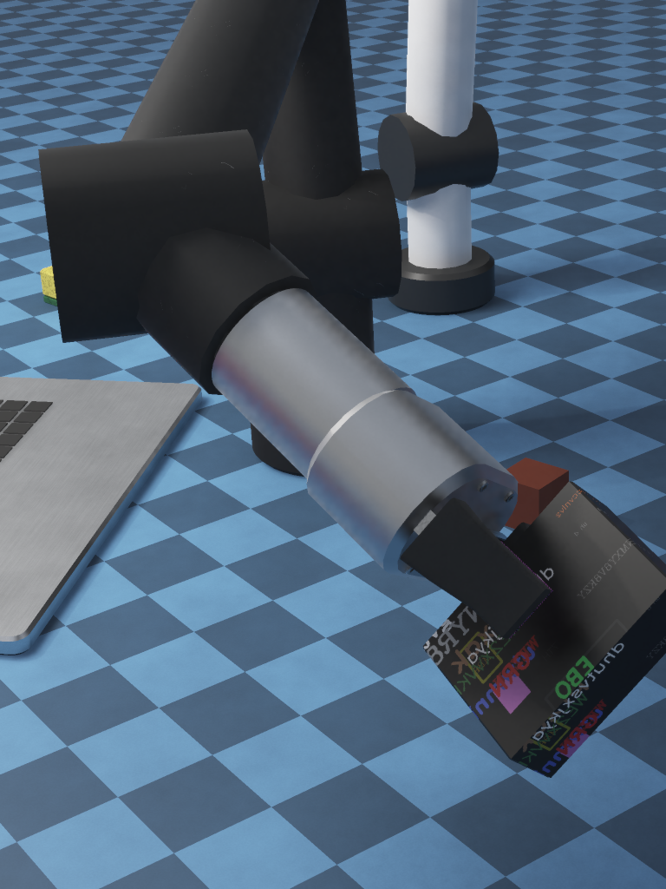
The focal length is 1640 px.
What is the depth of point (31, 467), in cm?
108.1
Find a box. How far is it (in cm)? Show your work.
Location: (564, 636)
Edge pixels: (478, 718), (641, 541)
Span in the image = sqrt((641 - 478)^2 + (718 - 541)^2) = 241 px
True span: about 8.8 cm
Depth = focal length * true span / span in the image = 1640 * 8.8 / 241 = 59.9 cm
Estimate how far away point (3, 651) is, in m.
0.890
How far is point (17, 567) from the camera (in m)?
0.958
